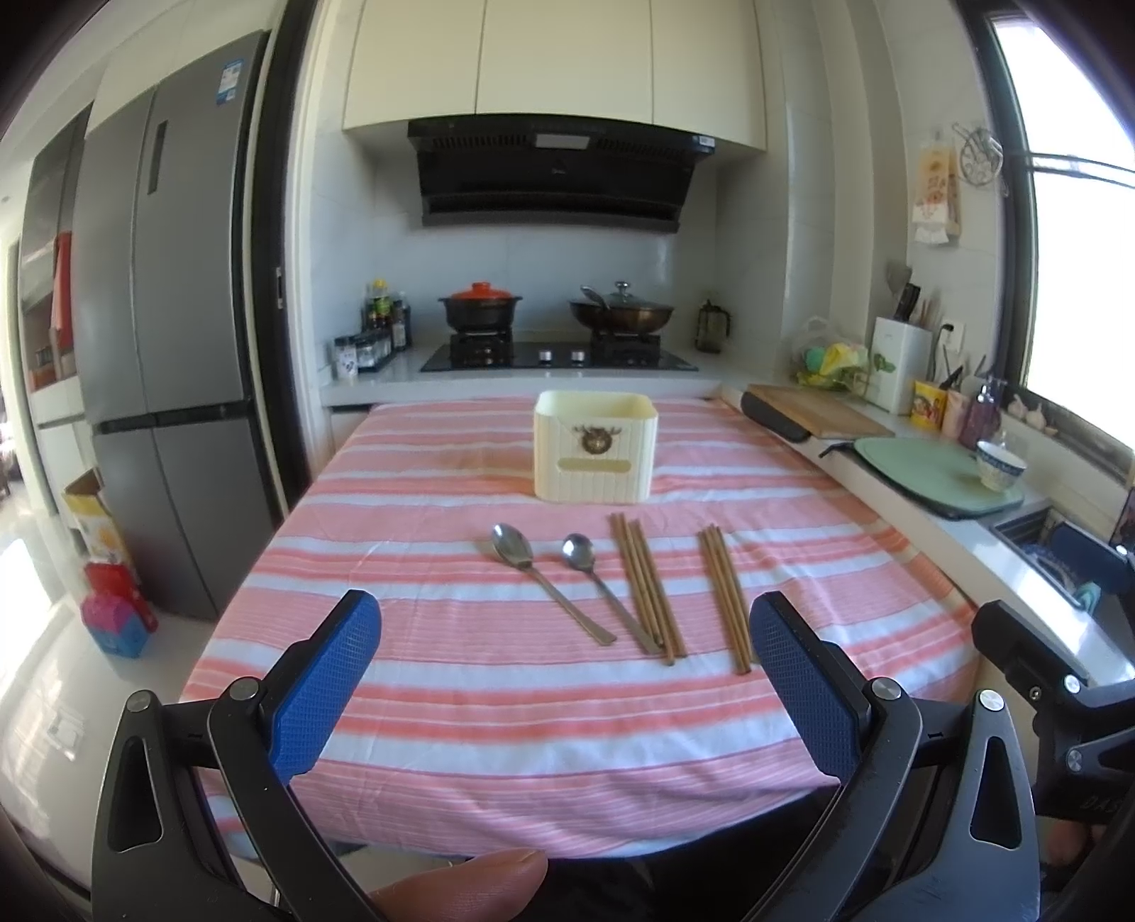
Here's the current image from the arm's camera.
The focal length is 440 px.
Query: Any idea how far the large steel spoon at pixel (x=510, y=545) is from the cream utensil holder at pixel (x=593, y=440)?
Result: It's about 17.6 centimeters.
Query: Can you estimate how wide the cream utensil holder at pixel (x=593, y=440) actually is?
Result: 15.7 centimeters or so.
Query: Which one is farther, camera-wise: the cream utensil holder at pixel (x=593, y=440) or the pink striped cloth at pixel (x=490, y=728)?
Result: I'd go with the cream utensil holder.
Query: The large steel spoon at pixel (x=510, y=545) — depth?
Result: The camera is 47.8 centimeters from the large steel spoon at pixel (x=510, y=545).
